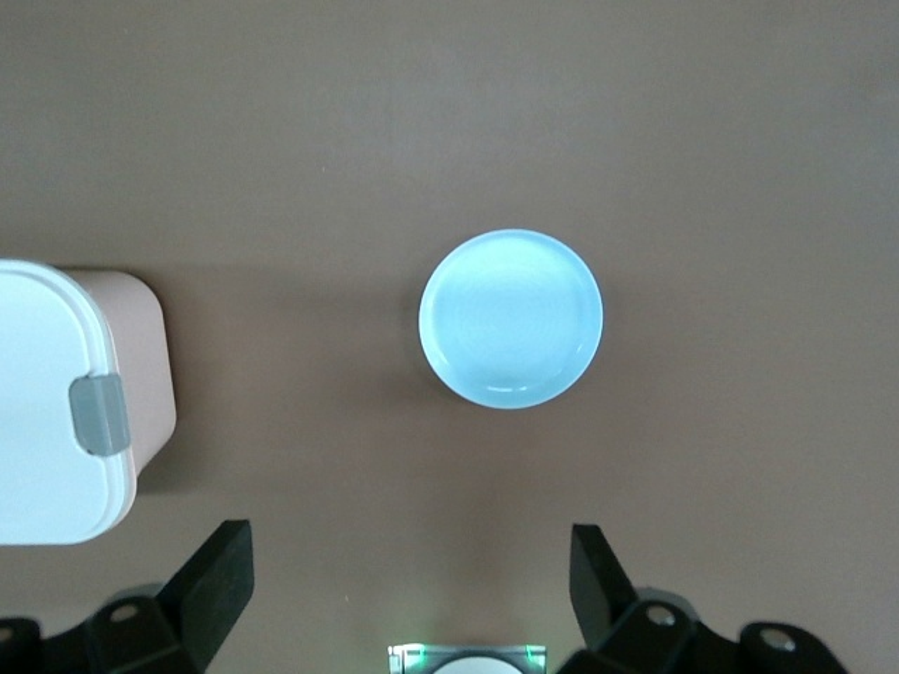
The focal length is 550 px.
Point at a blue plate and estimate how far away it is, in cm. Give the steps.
Position in the image: (510, 318)
Endpoints: (417, 319), (603, 319)
Span in pixels = 603 - 417 = 186 px
True span ~ 18.7 cm
Distance = focal length * true span / span in pixels = 550 * 18.7 / 186 = 55.3 cm
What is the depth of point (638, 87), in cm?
50.9
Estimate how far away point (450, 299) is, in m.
0.552
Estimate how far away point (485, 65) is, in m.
0.503
